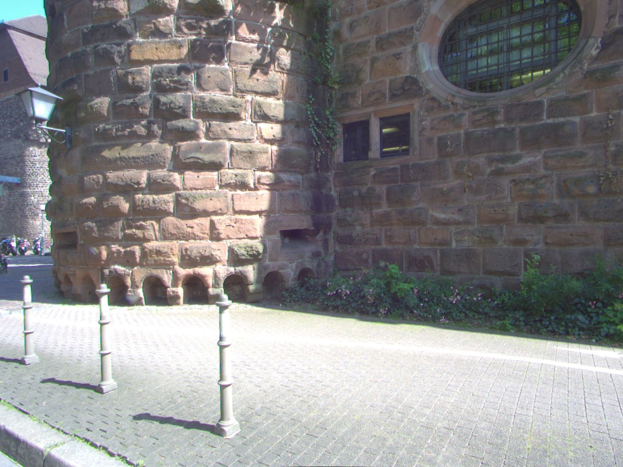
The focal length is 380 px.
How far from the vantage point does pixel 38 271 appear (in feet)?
47.9

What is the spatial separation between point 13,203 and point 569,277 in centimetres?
4508

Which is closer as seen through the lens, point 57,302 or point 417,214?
point 417,214

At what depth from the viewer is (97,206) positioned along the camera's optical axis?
23.3ft

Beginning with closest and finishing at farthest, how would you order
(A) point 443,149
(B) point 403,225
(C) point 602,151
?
(C) point 602,151
(A) point 443,149
(B) point 403,225

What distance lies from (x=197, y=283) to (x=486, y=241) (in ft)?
17.4

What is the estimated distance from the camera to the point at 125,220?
6.94m

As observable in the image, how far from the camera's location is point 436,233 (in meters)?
6.96

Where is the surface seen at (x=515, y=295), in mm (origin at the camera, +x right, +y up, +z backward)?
(3380, -992, -6191)

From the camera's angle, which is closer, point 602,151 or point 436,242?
point 602,151

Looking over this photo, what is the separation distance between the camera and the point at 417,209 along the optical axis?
23.4 feet

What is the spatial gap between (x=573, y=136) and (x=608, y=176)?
0.77m

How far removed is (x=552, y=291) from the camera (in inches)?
195

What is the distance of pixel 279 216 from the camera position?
729 centimetres

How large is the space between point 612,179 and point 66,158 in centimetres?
936

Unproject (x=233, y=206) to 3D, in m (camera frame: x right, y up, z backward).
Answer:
(-1.41, 0.46, -6.96)

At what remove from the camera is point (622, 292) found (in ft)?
16.2

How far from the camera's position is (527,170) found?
612 centimetres

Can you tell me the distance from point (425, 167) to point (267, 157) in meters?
2.94

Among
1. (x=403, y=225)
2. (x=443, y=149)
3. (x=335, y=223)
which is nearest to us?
(x=443, y=149)

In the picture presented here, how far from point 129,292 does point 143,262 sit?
23.6 inches

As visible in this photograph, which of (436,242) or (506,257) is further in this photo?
(436,242)

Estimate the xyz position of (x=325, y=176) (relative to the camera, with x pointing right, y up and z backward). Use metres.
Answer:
(0.30, 1.13, -7.91)
